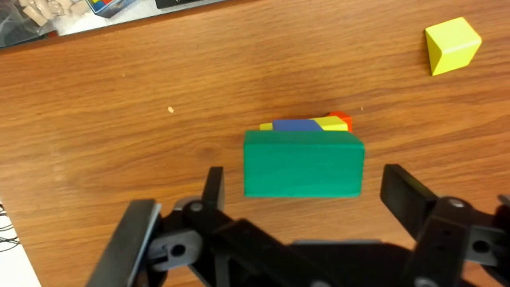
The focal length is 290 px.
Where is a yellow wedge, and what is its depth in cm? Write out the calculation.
Pixel: (456, 44)
Endpoints: (446, 21), (460, 67)
Apparent size = √((460 - 446)² + (67 - 21)²) = 48 px
Real size ≈ 3.9 cm
Depth = focal length × real size / apparent size = 290 × 3.9 / 48 = 23.6 cm
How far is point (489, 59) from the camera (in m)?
0.243
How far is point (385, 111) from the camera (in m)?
0.258
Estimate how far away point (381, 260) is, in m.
0.089
